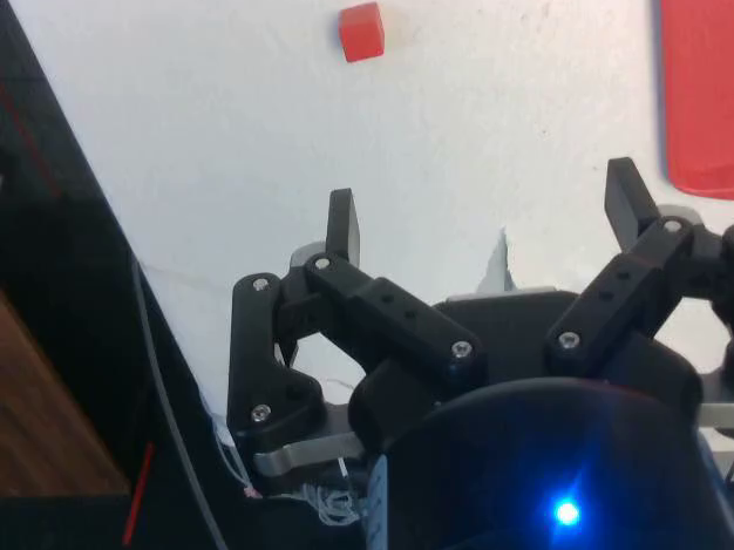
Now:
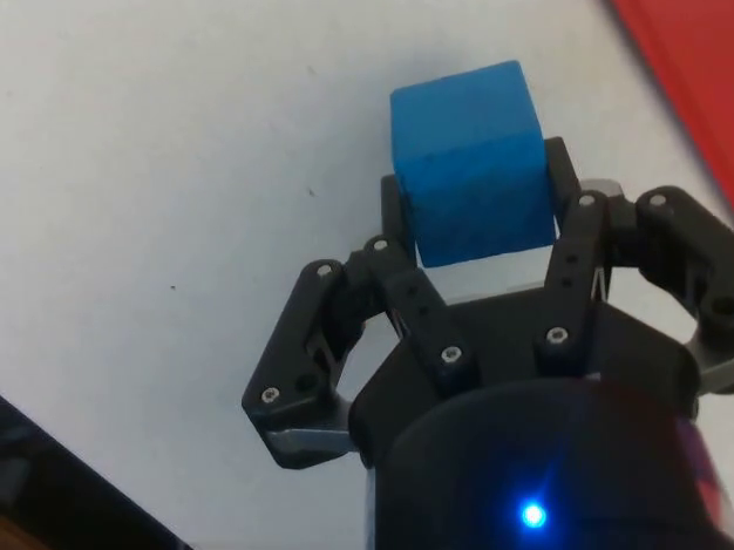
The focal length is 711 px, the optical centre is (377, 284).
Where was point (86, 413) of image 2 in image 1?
[99, 79]
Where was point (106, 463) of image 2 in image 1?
[92, 137]
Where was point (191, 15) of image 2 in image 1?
out of view
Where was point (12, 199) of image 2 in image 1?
out of view
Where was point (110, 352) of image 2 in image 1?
[152, 22]
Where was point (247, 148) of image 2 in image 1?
out of view
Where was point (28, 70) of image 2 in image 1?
out of view
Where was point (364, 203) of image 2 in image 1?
out of view
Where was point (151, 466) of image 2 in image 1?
[134, 151]
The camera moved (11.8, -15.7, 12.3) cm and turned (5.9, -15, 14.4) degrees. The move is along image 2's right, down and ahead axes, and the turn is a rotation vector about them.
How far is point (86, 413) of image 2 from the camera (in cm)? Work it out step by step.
Same point in image 1: (99, 79)
Lens distortion: small
With the camera's turn undone = (99, 79) rotated by (-5.9, 15, -14.4) degrees = (270, 213)
Parallax in y = 213 - 413 = -200 px
Pixels from centre = 213 - 284 = -71 px
Depth = (focal length * move down - pixels from centre * move ahead) / parallax = (711 * (-15.7) - (-71) * 12.3) / (-200) = (-11162.7 - (-873.3)) / (-200) = -10289.4 / (-200) = 51.4 cm
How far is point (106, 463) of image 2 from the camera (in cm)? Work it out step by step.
Same point in image 1: (92, 137)
Lens distortion: small
With the camera's turn undone = (92, 137) rotated by (-5.9, 15, -14.4) degrees = (276, 266)
Parallax in y = 266 - 463 = -197 px
Pixels from centre = 266 - 284 = -18 px
Depth = (focal length * move down - pixels from centre * move ahead) / parallax = (711 * (-15.7) - (-18) * 12.3) / (-197) = (-11162.7 - (-221.4)) / (-197) = -10941.3 / (-197) = 55.5 cm
